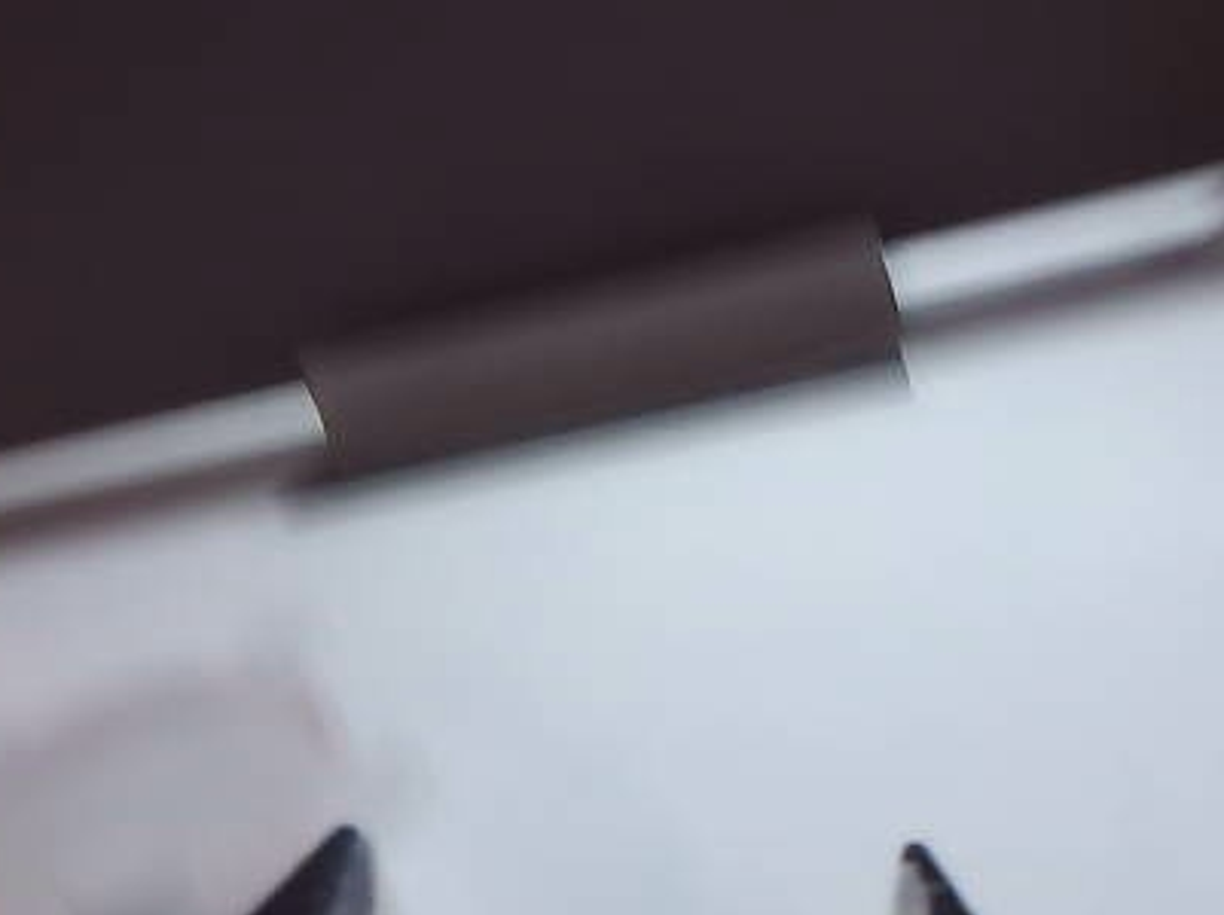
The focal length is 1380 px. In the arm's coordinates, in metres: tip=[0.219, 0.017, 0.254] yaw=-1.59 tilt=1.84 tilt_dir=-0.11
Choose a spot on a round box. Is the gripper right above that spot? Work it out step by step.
Round box: at (38, 864)
Spot straight below the gripper: below the picture
Gap right in the picture ≈ -0.283 m
Gap up in the picture ≈ 0.297 m
Picture right, in the arm's axes = (cos(yaw), sin(yaw)) = (cos(-1.59), sin(-1.59)) = (-0.019, -1.000)
Picture up, in the arm's axes = (-sin(yaw), cos(yaw)) = (1.000, -0.019)
Move = gap right × picture right + gap up × picture up = -0.283 × (-0.019, -1.000) + 0.297 × (1.000, -0.019) = (0.302, 0.277) m
New position = tip + move = (0.219, 0.017) + (0.302, 0.277) = (0.521, 0.294) m
Distance to move = √(0.302² + 0.277²) = 0.410 m
Lined up (within 0.02 m)? 0.410 ≥ 0.02, so no
